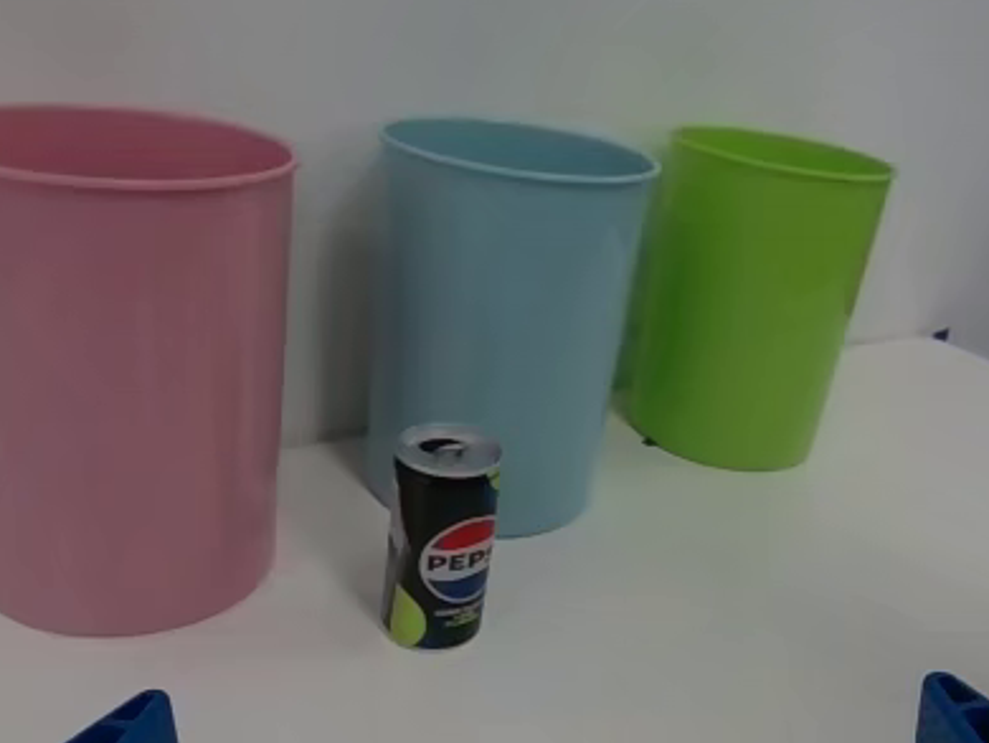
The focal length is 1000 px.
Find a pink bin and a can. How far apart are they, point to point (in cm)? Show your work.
Pink bin: pixel (107, 363), depth ≈ 41.6 cm
Can: pixel (445, 536), depth ≈ 47.0 cm
Gap in the image plane ≈ 15.6 cm
Depth gap = 47.0 − 41.6 = 5.4 cm
Straight-line distance = √(gap in the image plane² + depth gap²) = √(15.6² + 5.4²) = 16.5 cm
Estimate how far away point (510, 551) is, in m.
0.597
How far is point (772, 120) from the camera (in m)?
0.805
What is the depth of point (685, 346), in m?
0.717
